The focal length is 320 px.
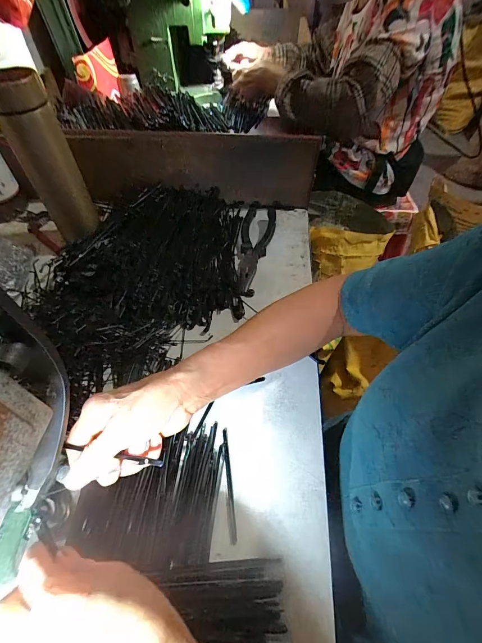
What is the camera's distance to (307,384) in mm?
367

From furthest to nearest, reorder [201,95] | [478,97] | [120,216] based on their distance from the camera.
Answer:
[478,97] > [201,95] > [120,216]

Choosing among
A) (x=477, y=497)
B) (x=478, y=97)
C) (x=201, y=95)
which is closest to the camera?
(x=477, y=497)

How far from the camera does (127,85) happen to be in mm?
840

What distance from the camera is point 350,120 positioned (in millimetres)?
759

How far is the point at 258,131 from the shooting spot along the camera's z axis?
2.452 feet

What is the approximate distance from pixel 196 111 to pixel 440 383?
0.768 meters

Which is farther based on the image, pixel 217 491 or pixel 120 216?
pixel 120 216

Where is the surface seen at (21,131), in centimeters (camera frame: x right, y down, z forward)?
(-25.8, -22.3, 37.7)

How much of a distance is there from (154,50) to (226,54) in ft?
0.605

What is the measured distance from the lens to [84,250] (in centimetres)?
43.8

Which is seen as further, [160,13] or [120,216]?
[160,13]

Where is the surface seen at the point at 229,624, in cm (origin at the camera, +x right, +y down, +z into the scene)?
(-0.9, 22.7, 24.1)

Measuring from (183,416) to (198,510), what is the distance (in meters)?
0.095

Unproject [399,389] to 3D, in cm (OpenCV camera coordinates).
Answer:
(12.4, 5.3, 25.0)

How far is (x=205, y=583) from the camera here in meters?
0.257

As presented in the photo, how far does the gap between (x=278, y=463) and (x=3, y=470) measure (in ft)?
0.767

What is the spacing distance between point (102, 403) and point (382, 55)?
0.797 metres

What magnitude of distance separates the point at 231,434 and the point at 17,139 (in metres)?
0.425

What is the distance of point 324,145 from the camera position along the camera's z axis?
32.86 inches

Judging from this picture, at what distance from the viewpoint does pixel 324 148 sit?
33.24 inches

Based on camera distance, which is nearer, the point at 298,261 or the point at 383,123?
the point at 298,261

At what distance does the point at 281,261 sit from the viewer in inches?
19.14
